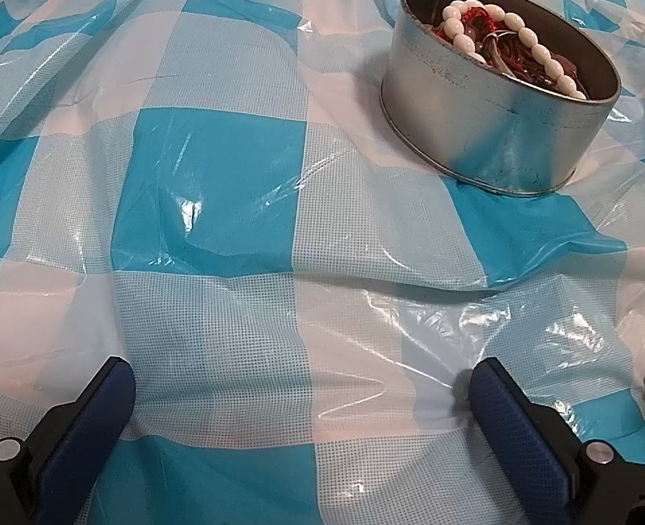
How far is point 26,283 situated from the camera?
11.3 centimetres

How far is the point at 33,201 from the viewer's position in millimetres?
123

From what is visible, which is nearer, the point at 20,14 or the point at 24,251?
the point at 24,251

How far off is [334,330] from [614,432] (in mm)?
98

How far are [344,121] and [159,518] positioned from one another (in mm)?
141

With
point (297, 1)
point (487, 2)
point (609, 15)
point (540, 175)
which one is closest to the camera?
point (540, 175)

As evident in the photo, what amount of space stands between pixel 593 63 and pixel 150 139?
0.617 feet

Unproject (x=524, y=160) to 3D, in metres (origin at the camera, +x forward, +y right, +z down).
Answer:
(0.136, 0.074, -0.036)

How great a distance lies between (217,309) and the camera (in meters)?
0.114

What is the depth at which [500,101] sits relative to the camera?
0.392 feet

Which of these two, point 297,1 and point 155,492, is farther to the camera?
point 297,1

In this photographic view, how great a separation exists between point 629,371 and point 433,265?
83mm

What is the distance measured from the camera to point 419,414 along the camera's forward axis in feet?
0.351

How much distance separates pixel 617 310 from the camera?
12.2 centimetres

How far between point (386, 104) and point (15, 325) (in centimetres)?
16.3

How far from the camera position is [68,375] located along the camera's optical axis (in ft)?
0.333

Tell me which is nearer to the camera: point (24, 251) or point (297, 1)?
point (24, 251)

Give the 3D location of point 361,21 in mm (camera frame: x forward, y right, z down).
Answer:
(210, 24, -138)

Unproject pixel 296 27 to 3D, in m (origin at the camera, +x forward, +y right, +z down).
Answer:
(0.190, -0.012, -0.120)

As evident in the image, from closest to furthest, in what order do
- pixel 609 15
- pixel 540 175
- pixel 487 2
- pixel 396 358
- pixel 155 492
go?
pixel 155 492
pixel 396 358
pixel 540 175
pixel 487 2
pixel 609 15

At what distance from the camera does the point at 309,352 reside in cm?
11.1

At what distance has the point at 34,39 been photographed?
128mm

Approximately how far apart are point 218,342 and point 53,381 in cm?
5.2
